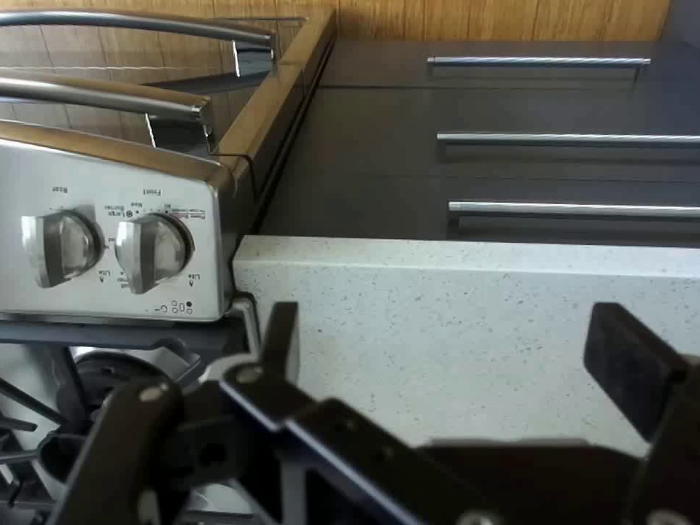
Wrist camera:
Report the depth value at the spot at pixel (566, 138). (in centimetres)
Approximately 68.7 centimetres.
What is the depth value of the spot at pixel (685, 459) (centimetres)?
Approximately 8.6 centimetres.
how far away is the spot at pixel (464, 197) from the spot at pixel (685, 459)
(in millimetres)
Approximately 494 millimetres.
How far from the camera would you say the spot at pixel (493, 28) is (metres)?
Approximately 1.325 metres.
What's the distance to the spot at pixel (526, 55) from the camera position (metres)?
Approximately 1.084 metres.
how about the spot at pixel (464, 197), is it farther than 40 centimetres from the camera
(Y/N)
Y.
